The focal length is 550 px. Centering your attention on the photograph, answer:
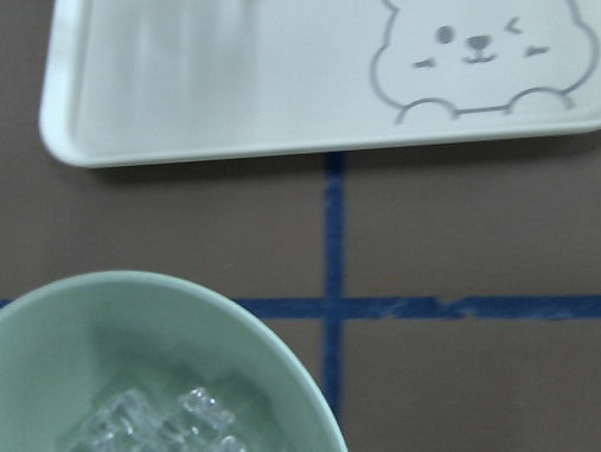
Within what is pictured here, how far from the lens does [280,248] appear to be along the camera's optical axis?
0.893 ft

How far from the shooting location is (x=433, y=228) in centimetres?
25.6

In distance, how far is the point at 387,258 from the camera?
258 mm

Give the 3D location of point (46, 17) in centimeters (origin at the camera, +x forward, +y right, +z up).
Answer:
(33.6, -15.6, 12.9)

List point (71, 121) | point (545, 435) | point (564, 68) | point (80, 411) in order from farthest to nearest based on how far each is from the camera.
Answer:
point (71, 121) > point (564, 68) > point (545, 435) > point (80, 411)

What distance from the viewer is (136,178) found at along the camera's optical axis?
11.76 inches

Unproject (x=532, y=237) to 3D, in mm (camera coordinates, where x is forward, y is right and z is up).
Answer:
(244, 104, -5)

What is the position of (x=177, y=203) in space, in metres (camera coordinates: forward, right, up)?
(0.290, -0.065, 0.012)

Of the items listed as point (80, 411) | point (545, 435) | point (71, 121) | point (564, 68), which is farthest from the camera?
point (71, 121)

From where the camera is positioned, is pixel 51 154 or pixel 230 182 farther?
pixel 51 154

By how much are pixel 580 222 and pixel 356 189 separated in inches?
3.99

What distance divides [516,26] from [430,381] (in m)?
0.172

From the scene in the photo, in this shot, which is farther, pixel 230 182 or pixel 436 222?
pixel 230 182

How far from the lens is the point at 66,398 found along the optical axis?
18.8cm

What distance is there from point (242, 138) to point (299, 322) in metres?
0.098

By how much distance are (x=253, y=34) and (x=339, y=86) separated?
0.194 feet

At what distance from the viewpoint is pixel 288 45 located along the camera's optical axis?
11.39 inches

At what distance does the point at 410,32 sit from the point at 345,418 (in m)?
0.189

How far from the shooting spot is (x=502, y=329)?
241mm

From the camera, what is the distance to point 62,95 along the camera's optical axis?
0.310m

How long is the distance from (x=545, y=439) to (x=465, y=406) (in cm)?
3.4

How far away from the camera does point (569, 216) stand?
242 mm

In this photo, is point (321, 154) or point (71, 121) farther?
point (71, 121)
